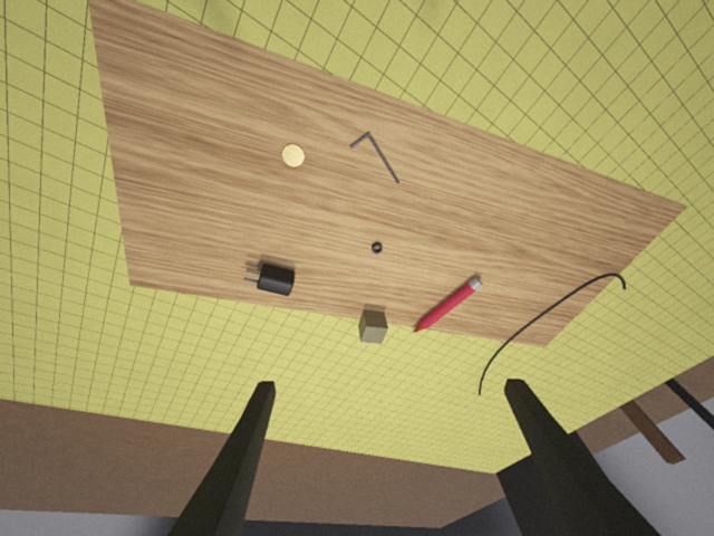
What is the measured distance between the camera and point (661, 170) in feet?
1.157

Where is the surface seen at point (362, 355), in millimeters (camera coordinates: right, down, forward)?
(9, 149, 502)

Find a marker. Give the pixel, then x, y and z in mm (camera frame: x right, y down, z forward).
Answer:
[449, 304], at (134, 53, 430)

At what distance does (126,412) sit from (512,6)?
0.775 meters

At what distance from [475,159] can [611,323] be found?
43.8 cm

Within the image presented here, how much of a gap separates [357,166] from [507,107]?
15.9 centimetres

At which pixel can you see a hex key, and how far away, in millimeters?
[378, 151], 302 millimeters

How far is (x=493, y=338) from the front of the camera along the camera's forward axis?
0.513m

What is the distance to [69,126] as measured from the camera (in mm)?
264

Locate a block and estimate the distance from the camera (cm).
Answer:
(373, 326), 41.4 cm

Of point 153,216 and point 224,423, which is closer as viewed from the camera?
point 153,216

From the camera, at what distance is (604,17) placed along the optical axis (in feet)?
0.846

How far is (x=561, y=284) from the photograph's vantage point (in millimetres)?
450

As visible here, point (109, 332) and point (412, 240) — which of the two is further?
point (109, 332)

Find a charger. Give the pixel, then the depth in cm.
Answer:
[272,279], 35.2 cm

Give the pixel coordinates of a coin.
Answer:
(292, 154)

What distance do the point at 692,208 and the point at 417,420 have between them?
1.926ft

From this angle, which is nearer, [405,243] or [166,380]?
[405,243]

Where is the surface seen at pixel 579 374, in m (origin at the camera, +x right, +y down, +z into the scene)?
(0.466, 0.223, 0.617)

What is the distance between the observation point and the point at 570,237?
1.305ft

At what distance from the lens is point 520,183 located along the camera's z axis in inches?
13.51

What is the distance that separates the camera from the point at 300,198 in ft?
1.067

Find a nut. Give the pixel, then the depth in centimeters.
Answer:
(376, 250), 37.4 centimeters
